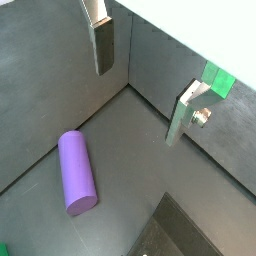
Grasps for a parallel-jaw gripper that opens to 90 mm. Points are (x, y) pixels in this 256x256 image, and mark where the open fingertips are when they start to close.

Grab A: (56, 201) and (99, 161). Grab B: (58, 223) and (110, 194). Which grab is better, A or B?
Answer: A

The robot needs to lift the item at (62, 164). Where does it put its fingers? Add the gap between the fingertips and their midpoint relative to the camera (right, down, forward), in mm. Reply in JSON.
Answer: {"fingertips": [[57, 181], [96, 164]], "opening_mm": 70, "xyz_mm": [-85, 59, 281]}

